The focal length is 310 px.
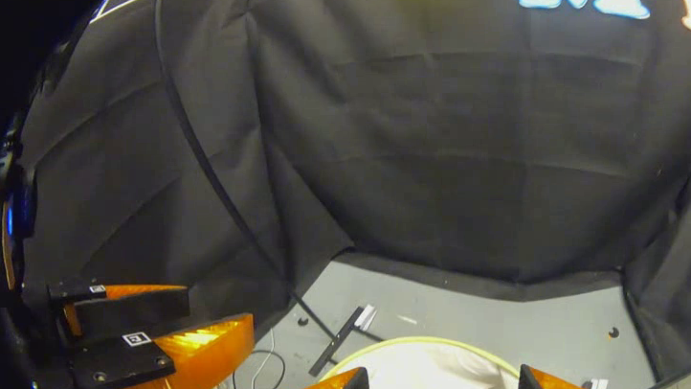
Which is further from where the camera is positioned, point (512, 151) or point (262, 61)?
point (262, 61)

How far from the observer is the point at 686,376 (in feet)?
0.41

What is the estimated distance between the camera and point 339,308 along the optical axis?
0.99 meters

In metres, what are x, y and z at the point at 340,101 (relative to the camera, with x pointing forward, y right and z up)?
(0.905, -0.033, 0.322)

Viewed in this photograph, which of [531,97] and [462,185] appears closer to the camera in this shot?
[531,97]

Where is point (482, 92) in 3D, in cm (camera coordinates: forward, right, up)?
(70.3, 32.9, 31.6)

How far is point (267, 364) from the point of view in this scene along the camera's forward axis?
0.84m

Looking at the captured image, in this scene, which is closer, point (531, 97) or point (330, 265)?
point (531, 97)

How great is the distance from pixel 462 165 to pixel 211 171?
648 mm

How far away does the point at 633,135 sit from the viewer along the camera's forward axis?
531mm

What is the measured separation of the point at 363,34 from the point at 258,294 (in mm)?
993

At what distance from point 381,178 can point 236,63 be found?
27.01 inches

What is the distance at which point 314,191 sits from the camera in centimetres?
112.6

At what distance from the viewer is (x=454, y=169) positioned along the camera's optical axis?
0.84 meters

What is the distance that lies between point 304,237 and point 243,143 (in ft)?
1.50

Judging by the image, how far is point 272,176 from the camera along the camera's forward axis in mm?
1071

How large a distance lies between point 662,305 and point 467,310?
0.72 m

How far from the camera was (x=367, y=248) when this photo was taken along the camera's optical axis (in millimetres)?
1184

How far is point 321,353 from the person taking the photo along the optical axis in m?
0.83

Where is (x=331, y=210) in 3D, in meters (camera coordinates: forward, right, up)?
(1.141, -0.052, -0.064)

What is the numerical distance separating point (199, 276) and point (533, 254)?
110.9 centimetres
